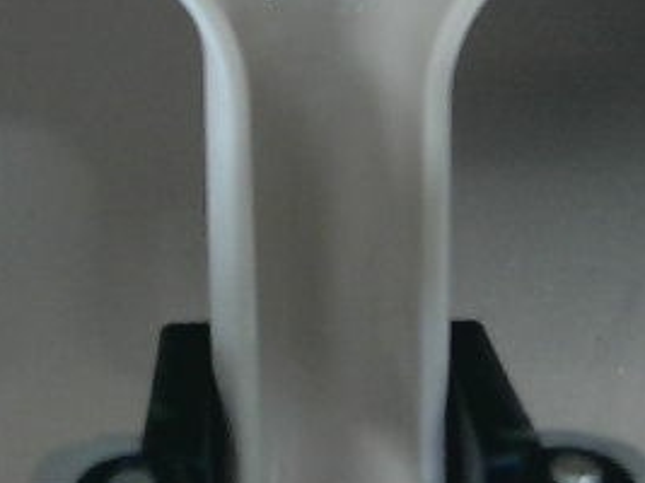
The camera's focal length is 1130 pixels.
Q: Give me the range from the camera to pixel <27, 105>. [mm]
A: 205 millimeters
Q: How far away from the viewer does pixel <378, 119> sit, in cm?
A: 14.4 centimeters
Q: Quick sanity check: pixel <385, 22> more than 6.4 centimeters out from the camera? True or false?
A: true
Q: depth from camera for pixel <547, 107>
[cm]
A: 22.3 centimeters
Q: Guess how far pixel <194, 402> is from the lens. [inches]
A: 5.3 inches
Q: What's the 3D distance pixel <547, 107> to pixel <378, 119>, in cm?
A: 8.8 centimeters
